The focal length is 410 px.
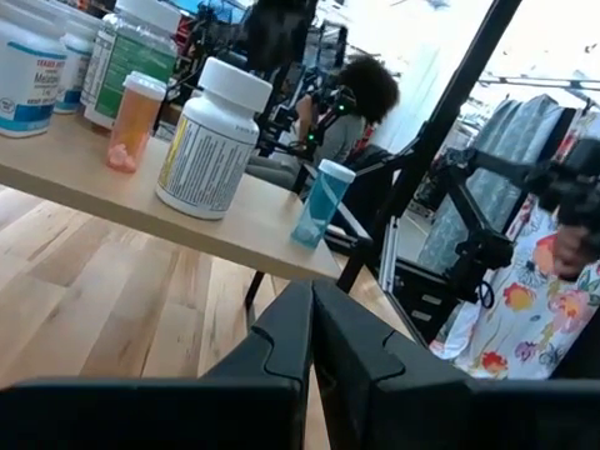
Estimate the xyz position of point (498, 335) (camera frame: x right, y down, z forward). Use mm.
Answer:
(1162, 651, 2421)

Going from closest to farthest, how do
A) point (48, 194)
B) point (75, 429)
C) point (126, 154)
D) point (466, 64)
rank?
point (75, 429) < point (48, 194) < point (126, 154) < point (466, 64)

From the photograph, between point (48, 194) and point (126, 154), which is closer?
point (48, 194)

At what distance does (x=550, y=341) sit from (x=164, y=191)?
8.499 ft

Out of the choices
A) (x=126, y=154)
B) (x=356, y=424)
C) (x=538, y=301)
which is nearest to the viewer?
(x=356, y=424)

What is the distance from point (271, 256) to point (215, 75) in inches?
4.49

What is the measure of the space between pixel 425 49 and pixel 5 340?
16.793 feet

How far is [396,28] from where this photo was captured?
4.62 m

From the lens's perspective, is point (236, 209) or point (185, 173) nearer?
point (185, 173)

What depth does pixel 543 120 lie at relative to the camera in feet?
9.00

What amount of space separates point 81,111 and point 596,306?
100.81 inches

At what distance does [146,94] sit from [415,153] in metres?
0.60

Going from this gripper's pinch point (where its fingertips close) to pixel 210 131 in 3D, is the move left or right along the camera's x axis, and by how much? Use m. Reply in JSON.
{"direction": "left", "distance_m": 0.058}

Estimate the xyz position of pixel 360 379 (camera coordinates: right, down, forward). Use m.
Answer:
(0.009, 0.024, 0.064)

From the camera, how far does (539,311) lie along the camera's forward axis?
230.4 centimetres

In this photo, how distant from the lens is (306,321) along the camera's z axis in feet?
0.26

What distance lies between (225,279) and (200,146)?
0.985ft

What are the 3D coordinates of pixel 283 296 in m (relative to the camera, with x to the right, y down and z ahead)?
(-0.004, 0.016, 0.091)

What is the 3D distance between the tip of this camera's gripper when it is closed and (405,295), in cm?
81.0

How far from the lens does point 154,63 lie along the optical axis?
0.32m

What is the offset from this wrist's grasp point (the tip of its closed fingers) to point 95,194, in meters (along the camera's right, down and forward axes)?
(-0.123, -0.038, 0.117)

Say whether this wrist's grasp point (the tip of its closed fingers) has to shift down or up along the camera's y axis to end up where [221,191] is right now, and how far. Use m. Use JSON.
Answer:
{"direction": "up", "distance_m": 0.041}

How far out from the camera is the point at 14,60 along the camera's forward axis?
0.23m

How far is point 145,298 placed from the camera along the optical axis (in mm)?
403

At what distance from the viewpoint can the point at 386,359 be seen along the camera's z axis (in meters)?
0.06

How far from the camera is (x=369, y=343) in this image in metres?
0.07

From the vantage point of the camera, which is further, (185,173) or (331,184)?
(331,184)
